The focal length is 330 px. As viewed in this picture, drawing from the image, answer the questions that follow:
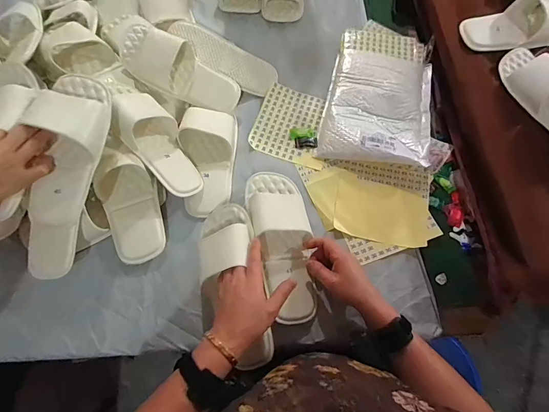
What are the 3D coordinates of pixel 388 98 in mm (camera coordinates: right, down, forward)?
(237, -222, 675)

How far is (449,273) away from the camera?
1.865ft

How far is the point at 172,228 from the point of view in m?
0.58

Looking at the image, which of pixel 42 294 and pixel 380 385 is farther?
pixel 42 294

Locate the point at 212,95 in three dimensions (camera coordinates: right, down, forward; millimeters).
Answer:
(-124, -221, 649)

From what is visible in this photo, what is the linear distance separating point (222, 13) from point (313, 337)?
73.3cm

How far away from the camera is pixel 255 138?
65.2 cm

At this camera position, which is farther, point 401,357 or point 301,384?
point 401,357

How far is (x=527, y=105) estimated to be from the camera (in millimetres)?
582

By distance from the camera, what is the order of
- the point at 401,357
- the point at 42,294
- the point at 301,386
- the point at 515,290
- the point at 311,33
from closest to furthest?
the point at 301,386 < the point at 401,357 < the point at 515,290 < the point at 42,294 < the point at 311,33

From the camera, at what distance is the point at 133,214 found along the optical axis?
564 mm

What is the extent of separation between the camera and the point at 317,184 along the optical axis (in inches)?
24.27

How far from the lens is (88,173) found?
48.4cm

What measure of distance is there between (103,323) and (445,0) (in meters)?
0.92

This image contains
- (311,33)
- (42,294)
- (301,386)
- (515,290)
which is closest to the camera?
(301,386)

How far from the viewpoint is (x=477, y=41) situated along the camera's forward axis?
62.9cm

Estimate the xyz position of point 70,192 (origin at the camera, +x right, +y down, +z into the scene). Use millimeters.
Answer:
(-298, -20, 478)

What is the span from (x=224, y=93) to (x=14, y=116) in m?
0.34

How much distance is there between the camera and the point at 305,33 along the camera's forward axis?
30.34 inches

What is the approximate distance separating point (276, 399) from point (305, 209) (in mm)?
334

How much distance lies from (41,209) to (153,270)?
187 mm

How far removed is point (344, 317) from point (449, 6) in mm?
681

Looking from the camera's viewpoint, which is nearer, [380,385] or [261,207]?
[380,385]
